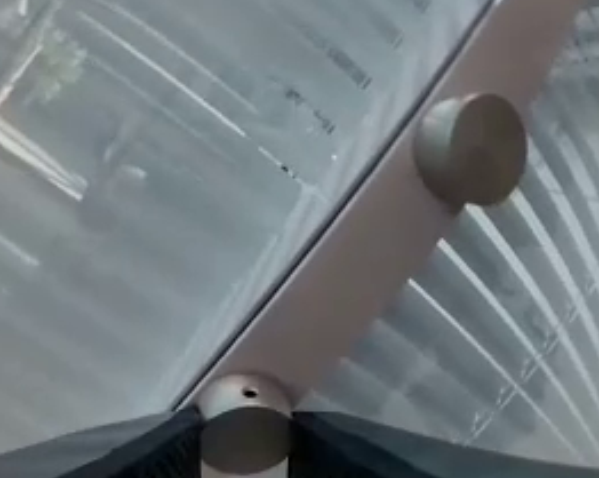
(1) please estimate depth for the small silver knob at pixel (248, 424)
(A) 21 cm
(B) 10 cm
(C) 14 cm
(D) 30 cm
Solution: B
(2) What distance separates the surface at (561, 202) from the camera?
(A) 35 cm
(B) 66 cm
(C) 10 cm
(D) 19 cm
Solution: D
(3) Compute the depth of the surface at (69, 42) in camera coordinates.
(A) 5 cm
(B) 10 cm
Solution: B
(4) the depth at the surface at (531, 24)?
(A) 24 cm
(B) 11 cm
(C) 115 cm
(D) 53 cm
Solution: B
